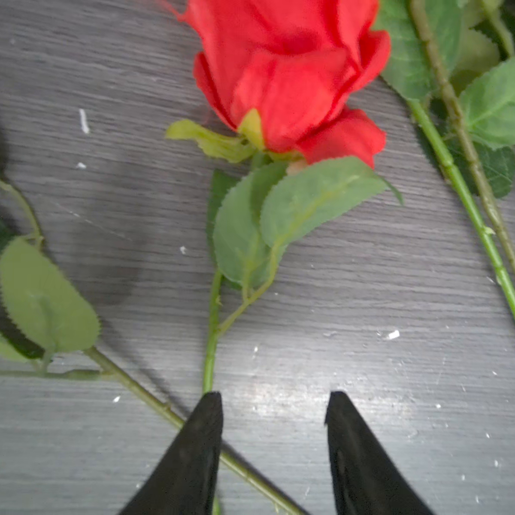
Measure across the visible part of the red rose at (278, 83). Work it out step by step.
Actual span: about 6.2 cm
Endpoints: (197, 83), (367, 83)
Apparent span = 367 - 197 = 170 px
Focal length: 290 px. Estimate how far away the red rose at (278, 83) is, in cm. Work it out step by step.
Distance = focal length * actual span / apparent span = 290 * 6.2 / 170 = 10.6 cm
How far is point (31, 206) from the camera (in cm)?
12.8
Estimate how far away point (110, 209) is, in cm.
13.2
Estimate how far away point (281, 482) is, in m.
0.150
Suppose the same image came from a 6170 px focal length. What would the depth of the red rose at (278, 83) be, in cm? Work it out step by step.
Distance = focal length * actual span / apparent span = 6170 * 6.2 / 170 = 225.0 cm
